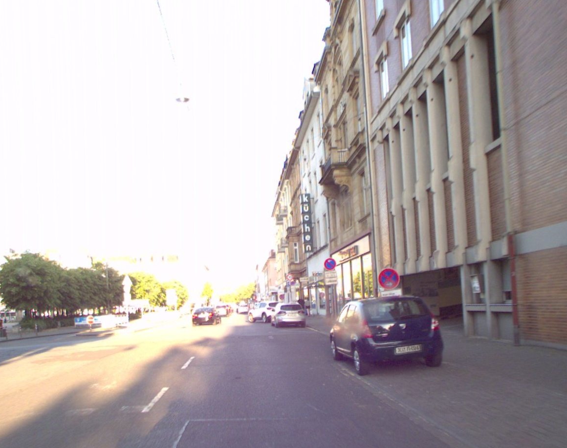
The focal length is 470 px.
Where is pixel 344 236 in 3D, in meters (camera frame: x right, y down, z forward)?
(3.52, 0.90, 29.37)

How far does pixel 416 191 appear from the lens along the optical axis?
17.3 m

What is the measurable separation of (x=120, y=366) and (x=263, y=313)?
24.8m

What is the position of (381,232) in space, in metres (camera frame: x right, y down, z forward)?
(4.25, 0.51, 22.15)

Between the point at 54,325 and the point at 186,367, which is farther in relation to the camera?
the point at 54,325

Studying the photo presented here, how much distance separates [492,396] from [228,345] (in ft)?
35.6

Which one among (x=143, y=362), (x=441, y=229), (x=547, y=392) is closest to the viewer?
(x=547, y=392)

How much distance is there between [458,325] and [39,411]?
14876mm

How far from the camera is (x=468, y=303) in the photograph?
14.1 m

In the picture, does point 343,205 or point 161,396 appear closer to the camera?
point 161,396

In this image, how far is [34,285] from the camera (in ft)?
126

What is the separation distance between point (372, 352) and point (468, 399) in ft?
8.65

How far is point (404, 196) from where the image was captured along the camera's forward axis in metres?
18.6

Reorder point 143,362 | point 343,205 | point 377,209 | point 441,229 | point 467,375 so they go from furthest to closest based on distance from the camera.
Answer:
1. point 343,205
2. point 377,209
3. point 441,229
4. point 143,362
5. point 467,375

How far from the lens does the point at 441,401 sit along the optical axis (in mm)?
6737

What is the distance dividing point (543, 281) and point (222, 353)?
27.3ft

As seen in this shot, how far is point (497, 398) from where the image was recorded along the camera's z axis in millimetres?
6603

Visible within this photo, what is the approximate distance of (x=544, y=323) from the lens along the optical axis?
10.6 meters

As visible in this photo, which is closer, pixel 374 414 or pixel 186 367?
pixel 374 414

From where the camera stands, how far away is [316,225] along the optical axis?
39142 mm

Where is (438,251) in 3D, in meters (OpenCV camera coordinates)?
(4.78, 0.96, 15.60)

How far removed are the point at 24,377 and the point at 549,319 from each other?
1223 cm

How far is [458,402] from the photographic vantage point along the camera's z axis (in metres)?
6.61
